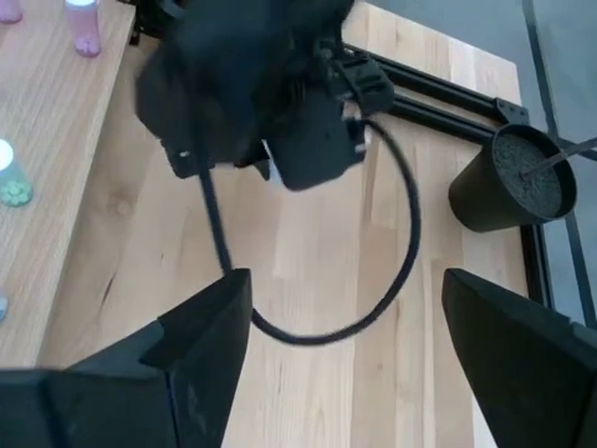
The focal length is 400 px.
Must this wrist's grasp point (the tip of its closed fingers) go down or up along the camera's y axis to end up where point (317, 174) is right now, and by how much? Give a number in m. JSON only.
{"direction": "up", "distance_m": 0.050}

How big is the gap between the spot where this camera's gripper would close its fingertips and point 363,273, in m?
0.341

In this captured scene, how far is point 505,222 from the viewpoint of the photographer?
0.464m

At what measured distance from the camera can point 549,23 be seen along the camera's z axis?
2.571 metres

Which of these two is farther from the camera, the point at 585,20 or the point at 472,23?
the point at 585,20

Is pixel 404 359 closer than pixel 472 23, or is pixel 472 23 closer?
pixel 404 359

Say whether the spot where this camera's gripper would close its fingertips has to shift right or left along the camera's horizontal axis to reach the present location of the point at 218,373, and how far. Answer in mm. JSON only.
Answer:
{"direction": "left", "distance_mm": 30}

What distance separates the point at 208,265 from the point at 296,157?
0.596 feet

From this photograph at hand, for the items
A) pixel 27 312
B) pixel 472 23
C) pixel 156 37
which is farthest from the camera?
pixel 472 23

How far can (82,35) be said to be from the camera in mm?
360

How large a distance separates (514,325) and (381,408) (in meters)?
0.366

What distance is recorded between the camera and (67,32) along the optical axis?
15.05 inches

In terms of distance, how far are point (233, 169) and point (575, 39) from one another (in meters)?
3.150

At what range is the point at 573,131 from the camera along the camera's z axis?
7.236 ft

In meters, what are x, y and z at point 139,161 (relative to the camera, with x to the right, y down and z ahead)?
(-0.160, -0.064, 0.405)

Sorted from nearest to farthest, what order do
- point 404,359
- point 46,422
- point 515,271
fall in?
point 46,422 → point 404,359 → point 515,271

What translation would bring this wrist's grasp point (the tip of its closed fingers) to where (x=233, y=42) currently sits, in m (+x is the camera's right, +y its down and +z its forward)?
(-0.041, -0.095, 0.060)

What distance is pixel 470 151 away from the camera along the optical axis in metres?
0.573

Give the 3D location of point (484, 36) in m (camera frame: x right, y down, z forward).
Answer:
(1.080, -1.086, 2.257)

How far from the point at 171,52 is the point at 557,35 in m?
3.191

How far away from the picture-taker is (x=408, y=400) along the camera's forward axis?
16.03 inches

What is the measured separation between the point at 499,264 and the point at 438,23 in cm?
207.7

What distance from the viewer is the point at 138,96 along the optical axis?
200 millimetres

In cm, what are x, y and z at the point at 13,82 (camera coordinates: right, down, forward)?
(-24.8, -12.3, 34.8)

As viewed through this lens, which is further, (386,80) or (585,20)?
(585,20)

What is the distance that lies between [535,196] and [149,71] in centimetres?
43.9

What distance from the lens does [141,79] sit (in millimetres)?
192
